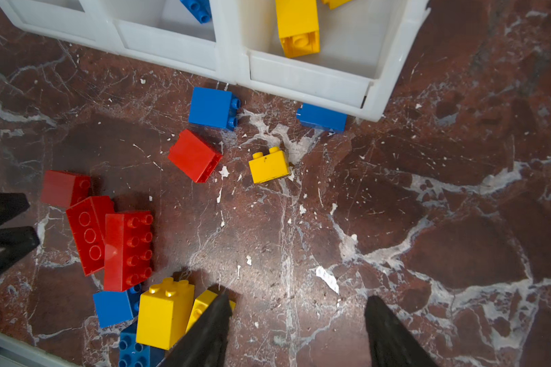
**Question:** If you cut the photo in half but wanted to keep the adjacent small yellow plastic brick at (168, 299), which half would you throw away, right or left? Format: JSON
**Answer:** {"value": "right"}

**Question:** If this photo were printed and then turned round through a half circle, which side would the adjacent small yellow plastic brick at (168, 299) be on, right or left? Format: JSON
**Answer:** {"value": "right"}

